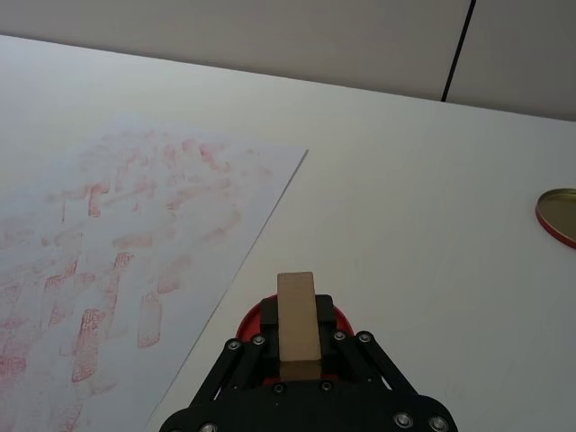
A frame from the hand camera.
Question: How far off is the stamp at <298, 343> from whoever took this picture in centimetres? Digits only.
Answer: 14.8

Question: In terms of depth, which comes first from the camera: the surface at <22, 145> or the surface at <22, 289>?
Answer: surface at <22, 289>

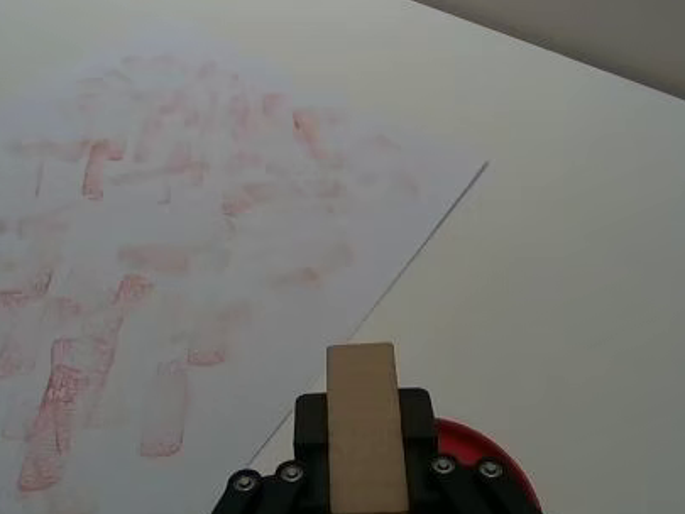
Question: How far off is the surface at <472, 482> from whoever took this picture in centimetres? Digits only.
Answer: 14.3

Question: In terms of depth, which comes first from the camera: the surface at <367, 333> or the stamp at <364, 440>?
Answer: stamp at <364, 440>

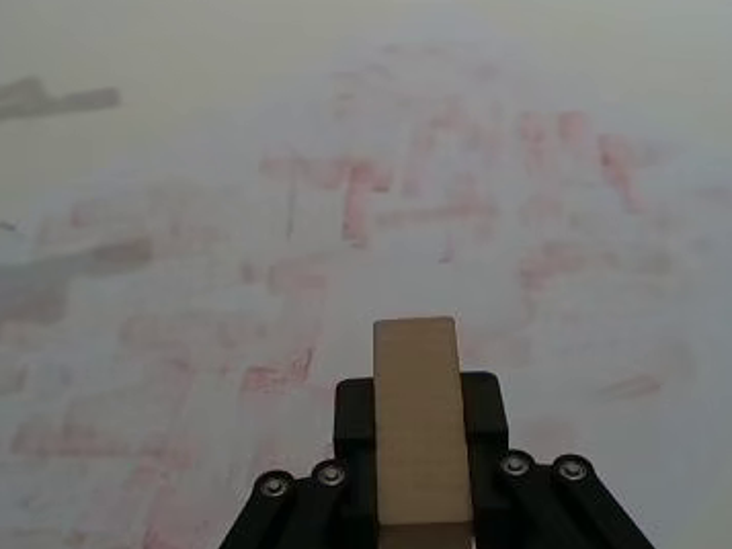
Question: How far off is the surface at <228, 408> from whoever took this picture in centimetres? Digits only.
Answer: 22.9

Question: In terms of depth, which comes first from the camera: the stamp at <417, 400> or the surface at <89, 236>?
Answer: stamp at <417, 400>

